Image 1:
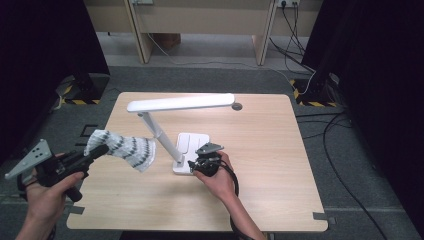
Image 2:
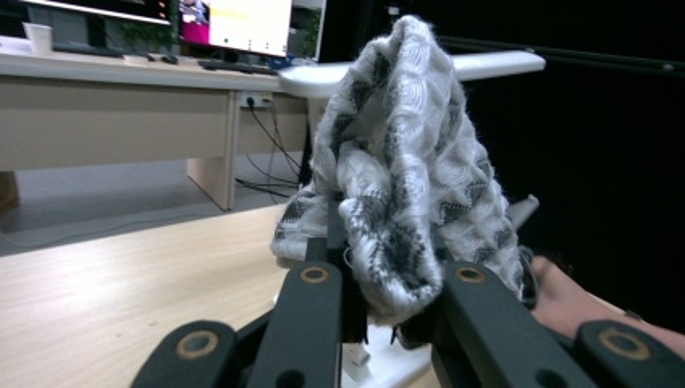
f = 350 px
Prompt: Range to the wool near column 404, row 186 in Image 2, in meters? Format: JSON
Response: {"result_m": 0.08}

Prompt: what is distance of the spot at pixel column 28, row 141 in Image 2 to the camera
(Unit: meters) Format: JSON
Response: {"result_m": 1.29}

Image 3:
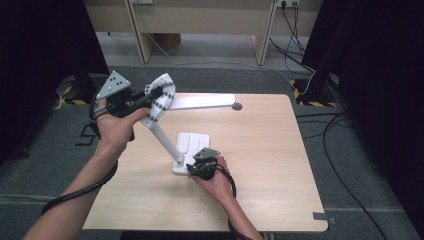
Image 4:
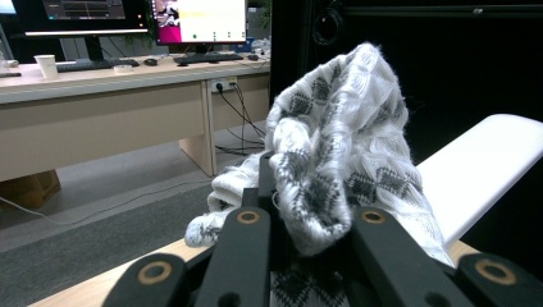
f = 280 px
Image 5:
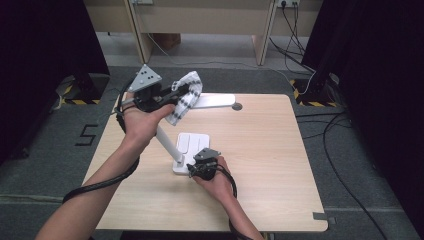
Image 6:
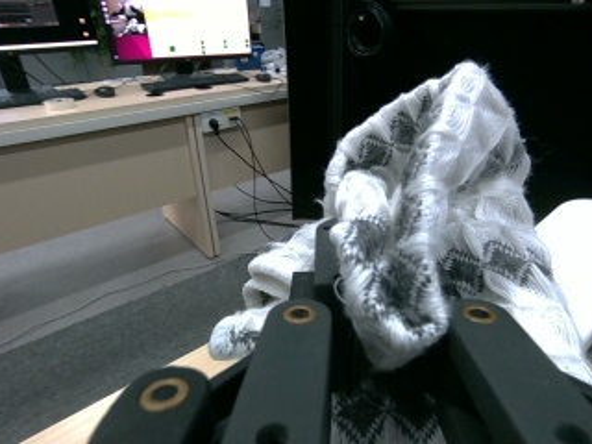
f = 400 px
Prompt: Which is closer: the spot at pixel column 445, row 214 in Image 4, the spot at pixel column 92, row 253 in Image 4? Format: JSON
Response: {"result": "spot at pixel column 445, row 214 in Image 4"}

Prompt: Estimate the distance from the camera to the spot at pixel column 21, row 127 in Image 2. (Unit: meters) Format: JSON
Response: {"result_m": 1.26}

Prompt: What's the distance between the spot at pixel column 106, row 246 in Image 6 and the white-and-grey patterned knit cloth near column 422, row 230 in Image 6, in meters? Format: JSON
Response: {"result_m": 2.22}

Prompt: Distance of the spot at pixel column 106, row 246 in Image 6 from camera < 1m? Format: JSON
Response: {"result": false}

